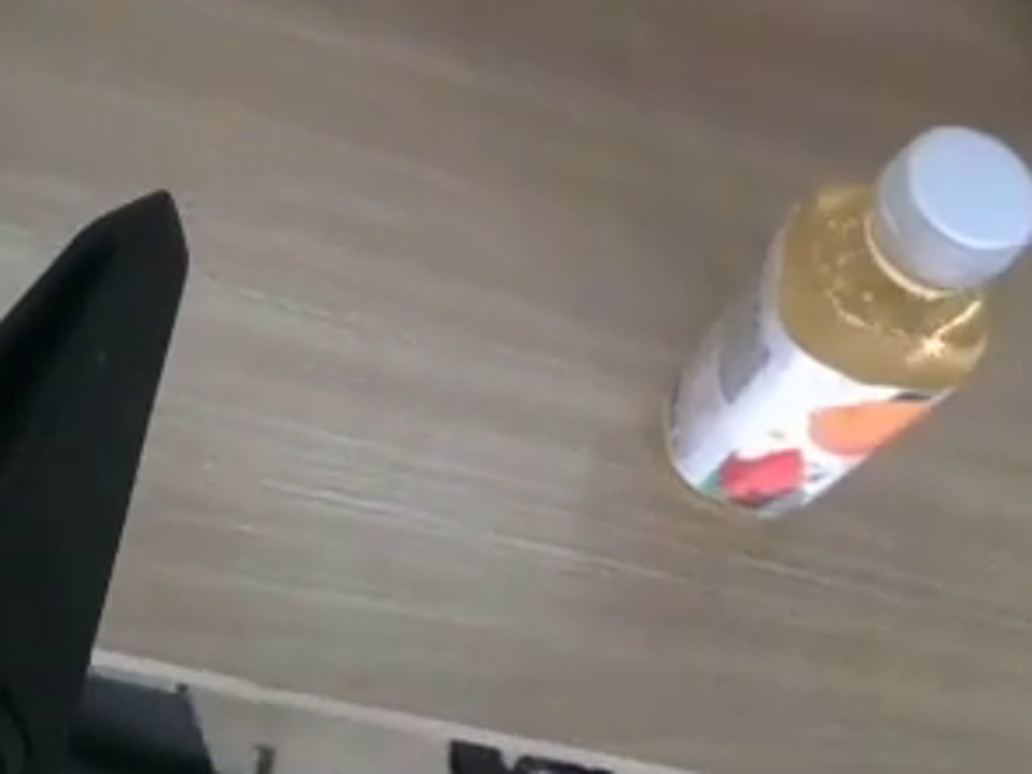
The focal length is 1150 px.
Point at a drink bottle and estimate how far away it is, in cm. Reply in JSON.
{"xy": [855, 341], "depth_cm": 32.1}
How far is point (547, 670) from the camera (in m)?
0.393
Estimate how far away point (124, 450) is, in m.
0.105
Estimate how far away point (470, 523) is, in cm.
41.1
